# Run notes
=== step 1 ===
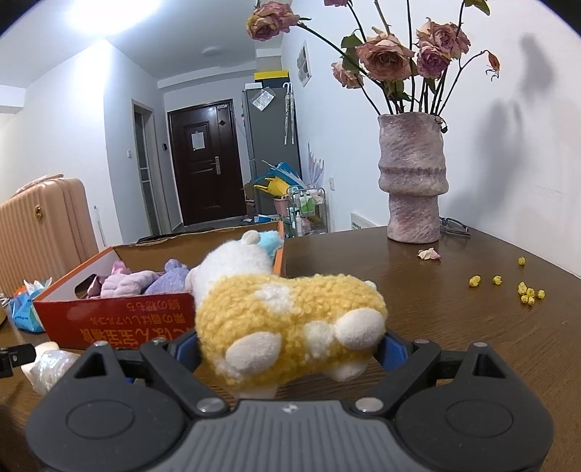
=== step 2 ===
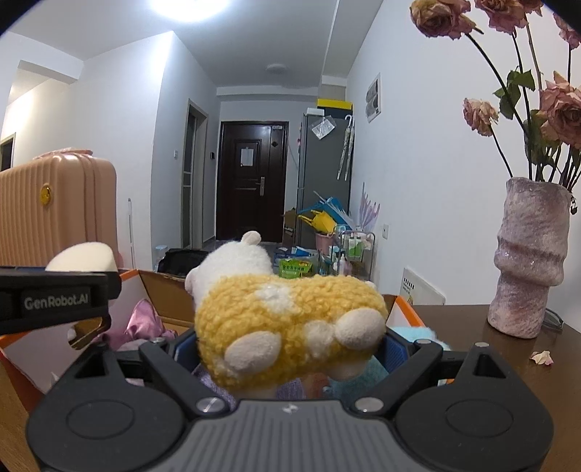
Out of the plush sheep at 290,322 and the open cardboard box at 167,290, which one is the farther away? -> The open cardboard box.
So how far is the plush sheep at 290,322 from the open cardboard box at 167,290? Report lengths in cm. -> Around 25.8cm.
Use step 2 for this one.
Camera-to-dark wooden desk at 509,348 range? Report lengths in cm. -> Around 27.6cm.
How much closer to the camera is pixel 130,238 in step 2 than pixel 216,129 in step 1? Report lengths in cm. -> 166.6cm.
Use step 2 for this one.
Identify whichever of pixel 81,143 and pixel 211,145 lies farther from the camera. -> Pixel 211,145.
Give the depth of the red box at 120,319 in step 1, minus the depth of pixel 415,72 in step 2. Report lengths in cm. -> -81.6cm.
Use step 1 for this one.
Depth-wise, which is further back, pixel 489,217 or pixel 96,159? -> Pixel 96,159.
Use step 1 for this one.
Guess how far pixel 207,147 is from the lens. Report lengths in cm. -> Around 417.2cm.
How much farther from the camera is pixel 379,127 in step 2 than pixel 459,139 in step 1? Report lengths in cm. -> 122.2cm.
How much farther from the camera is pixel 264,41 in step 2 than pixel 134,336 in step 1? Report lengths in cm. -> 209.8cm.
